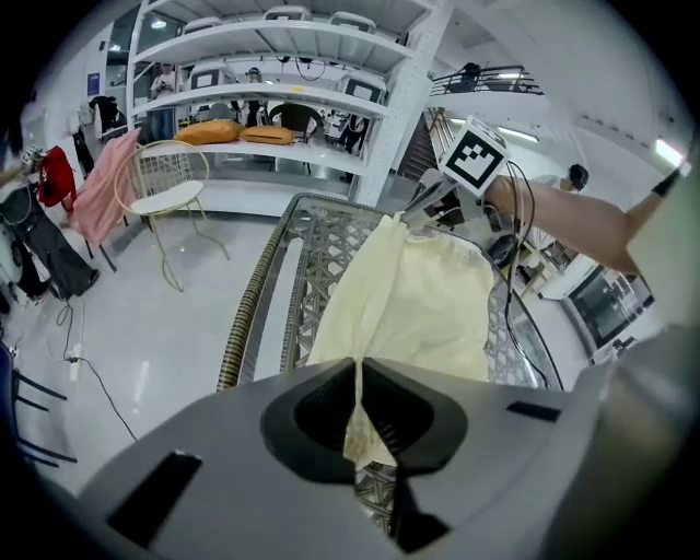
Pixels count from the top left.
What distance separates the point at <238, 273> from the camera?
91 cm
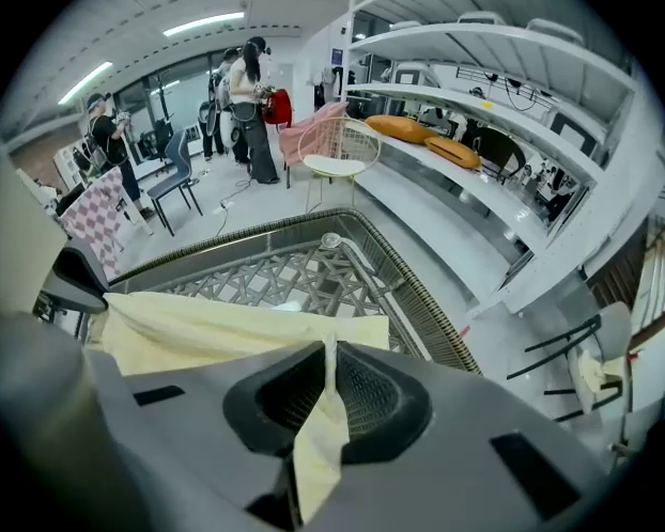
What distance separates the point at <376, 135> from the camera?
98 cm
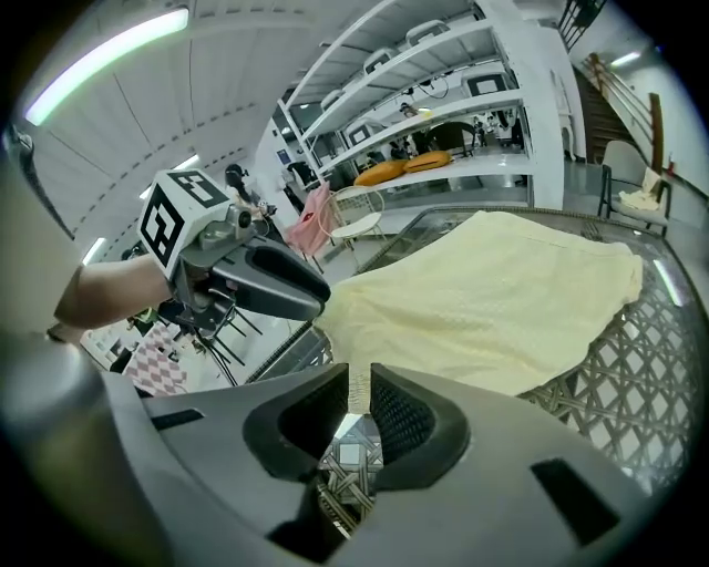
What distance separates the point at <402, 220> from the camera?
173 cm
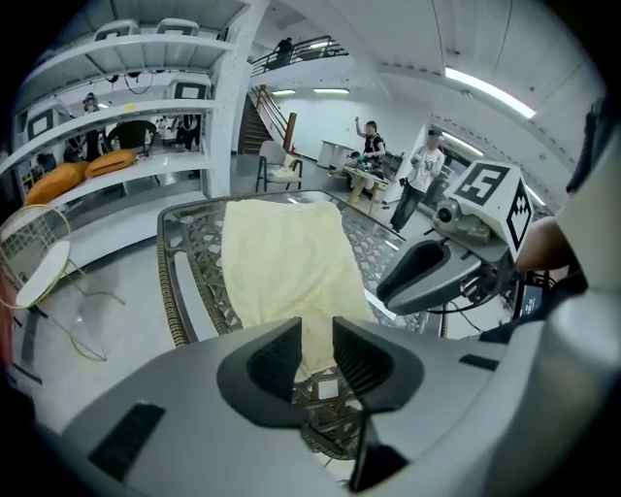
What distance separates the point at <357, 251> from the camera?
37 cm
